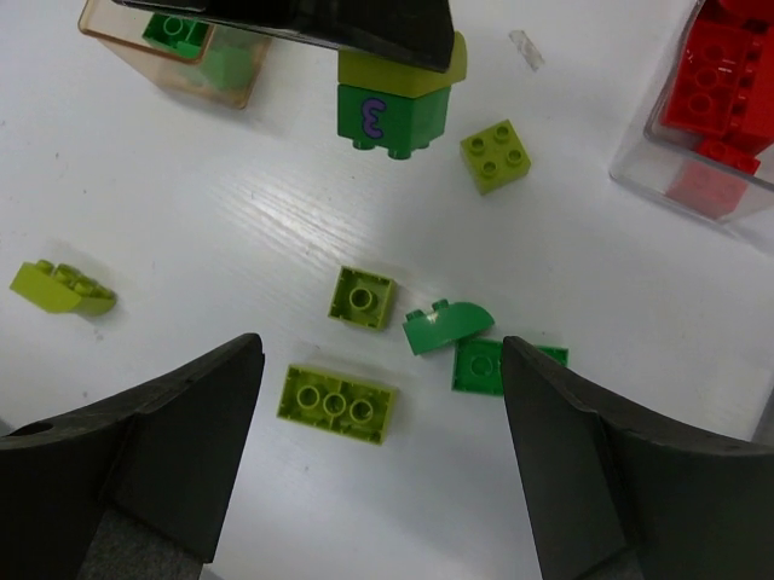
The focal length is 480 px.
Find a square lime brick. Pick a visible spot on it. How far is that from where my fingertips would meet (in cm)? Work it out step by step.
Where the fingertips would meet: at (378, 347), depth ≈ 14.9 cm
Square lime brick: at (364, 295), depth ≈ 28.2 cm
Ahead = object depth - fingertip depth = 28.2 - 14.9 = 13.3 cm
Right of the fingertips ≈ -1.4 cm
Down from the fingertips ≈ -1.4 cm
Distance = √(ahead² + right² + down²) = √(13.3² + (-1.4)² + (-1.4)²) = 13.4 cm
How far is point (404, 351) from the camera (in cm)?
29.1
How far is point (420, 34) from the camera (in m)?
0.139
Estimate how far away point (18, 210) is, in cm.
33.1
